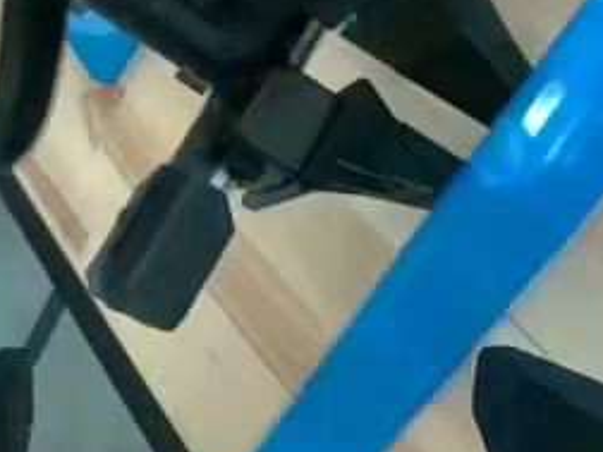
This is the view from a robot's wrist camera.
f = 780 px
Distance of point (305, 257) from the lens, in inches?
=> Roughly 12.1 inches from the viewpoint.
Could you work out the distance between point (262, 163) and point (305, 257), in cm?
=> Looks like 12.6 centimeters.
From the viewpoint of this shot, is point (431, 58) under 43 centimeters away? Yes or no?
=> yes
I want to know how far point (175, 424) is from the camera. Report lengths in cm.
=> Close to 35.3 centimeters.
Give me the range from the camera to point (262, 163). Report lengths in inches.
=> Maybe 7.3 inches.
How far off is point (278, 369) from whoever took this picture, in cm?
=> The camera is 31.5 centimeters from point (278, 369).
